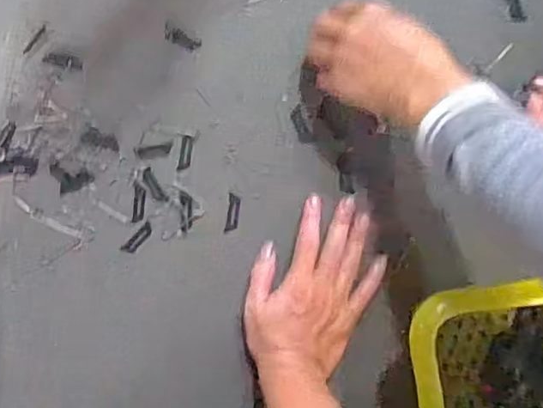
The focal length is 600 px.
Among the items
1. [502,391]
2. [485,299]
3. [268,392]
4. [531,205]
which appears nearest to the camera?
[531,205]

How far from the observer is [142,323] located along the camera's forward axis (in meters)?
0.53

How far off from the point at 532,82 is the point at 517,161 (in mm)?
161

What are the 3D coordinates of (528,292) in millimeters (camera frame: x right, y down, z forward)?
(163, 55, 421)

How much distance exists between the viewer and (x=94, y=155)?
0.52 metres

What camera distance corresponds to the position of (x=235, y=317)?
54.0 cm

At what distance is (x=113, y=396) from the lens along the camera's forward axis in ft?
1.74

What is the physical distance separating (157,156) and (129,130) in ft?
0.11

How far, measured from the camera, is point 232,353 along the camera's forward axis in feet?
1.78

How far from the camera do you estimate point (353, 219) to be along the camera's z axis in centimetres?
54.1

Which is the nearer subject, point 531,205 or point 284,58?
point 531,205

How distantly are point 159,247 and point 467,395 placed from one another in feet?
0.99

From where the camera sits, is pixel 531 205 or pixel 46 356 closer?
pixel 531 205

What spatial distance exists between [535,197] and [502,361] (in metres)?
0.26

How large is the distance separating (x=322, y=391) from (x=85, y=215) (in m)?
0.25

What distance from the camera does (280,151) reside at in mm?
535

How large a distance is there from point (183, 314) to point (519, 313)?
29.6cm

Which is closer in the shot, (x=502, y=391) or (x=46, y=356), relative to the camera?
(x=46, y=356)

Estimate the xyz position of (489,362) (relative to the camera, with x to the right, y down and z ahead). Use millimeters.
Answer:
(188, 138, 579)

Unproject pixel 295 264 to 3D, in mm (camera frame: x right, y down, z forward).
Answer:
(18, 51, 526)

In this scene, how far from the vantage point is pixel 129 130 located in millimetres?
521

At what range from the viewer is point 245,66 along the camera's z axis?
20.76 inches

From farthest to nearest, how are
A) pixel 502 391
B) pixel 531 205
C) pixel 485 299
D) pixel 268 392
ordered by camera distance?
pixel 502 391 → pixel 268 392 → pixel 485 299 → pixel 531 205
